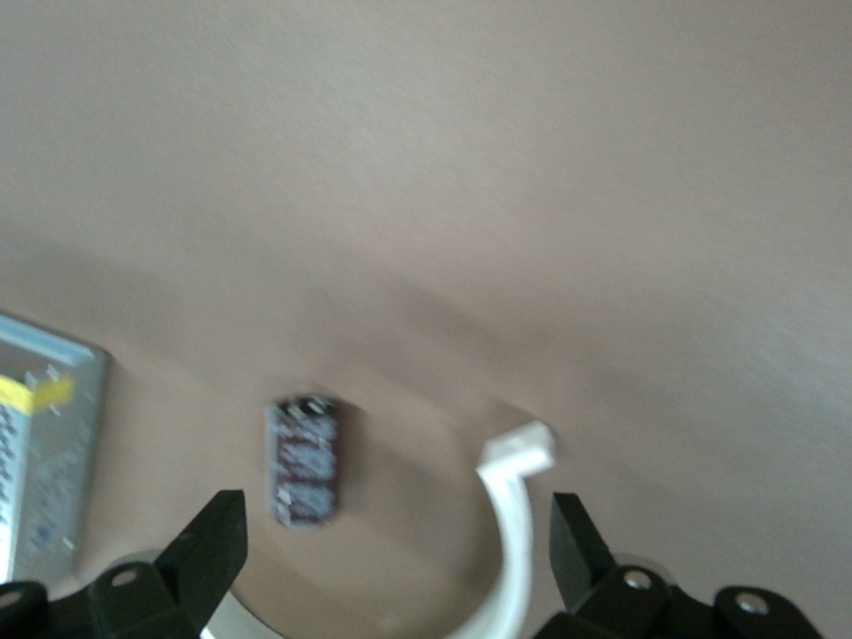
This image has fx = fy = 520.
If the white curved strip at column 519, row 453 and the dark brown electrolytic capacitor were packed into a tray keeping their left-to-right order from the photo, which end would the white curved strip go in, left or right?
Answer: Right
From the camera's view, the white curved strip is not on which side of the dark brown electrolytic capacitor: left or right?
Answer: Left
